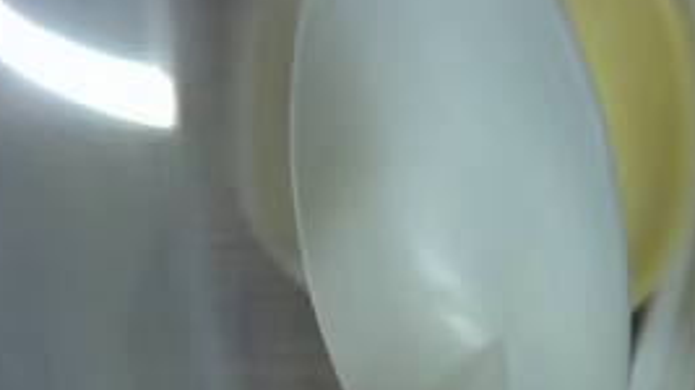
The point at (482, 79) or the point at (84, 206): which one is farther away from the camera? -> point at (84, 206)
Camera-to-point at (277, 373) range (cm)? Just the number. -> 15.1
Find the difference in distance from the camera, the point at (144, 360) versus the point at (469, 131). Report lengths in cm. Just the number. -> 6.2
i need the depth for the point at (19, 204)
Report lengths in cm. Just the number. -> 16.2
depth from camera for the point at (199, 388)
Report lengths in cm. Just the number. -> 15.8
